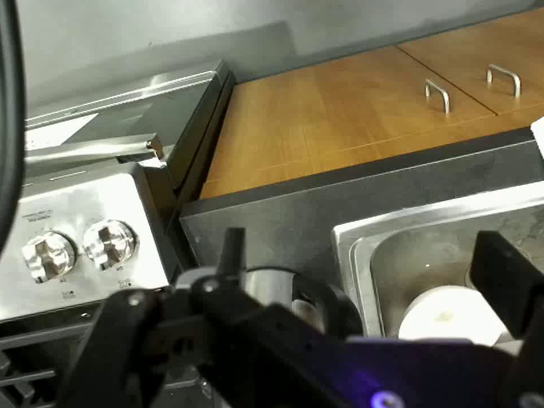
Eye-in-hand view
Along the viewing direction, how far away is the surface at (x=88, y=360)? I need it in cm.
8.8
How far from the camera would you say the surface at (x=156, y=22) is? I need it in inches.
47.1
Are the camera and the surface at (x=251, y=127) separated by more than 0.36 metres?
yep
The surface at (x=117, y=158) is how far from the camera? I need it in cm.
55.3
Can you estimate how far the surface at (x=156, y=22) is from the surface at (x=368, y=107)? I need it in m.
0.737
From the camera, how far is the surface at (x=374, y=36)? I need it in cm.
120.4
